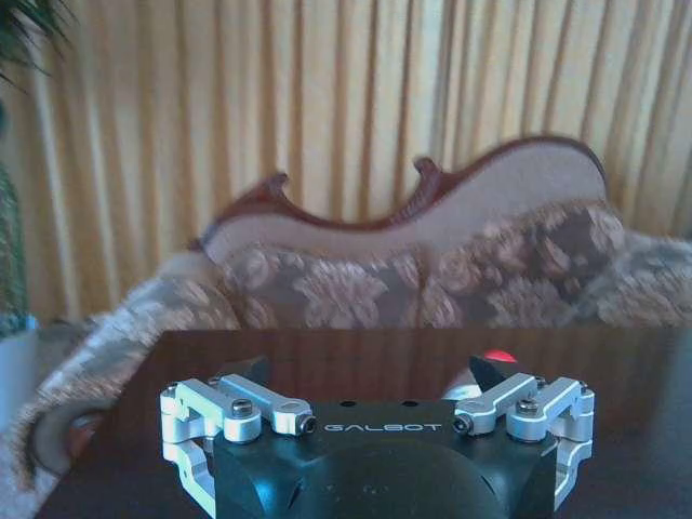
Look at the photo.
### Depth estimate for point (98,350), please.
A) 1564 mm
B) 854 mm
B) 854 mm

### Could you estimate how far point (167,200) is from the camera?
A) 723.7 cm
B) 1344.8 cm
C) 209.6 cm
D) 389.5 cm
C) 209.6 cm

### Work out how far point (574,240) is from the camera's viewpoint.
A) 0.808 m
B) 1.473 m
B) 1.473 m

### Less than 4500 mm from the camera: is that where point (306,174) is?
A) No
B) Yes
B) Yes

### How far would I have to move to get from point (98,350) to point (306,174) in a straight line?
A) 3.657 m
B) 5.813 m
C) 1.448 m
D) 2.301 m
C) 1.448 m

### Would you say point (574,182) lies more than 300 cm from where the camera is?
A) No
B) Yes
A) No

